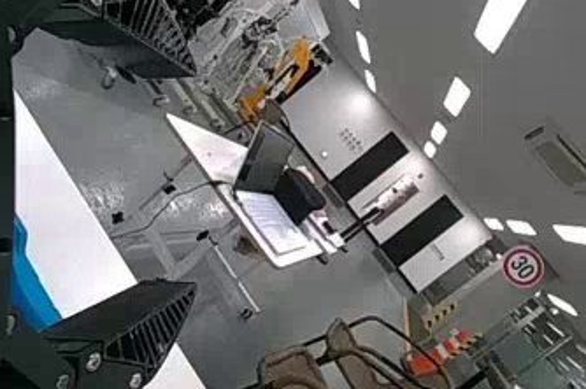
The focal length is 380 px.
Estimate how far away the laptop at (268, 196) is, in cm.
118.2
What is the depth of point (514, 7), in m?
2.773
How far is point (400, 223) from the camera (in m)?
8.852
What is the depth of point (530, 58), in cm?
319.1
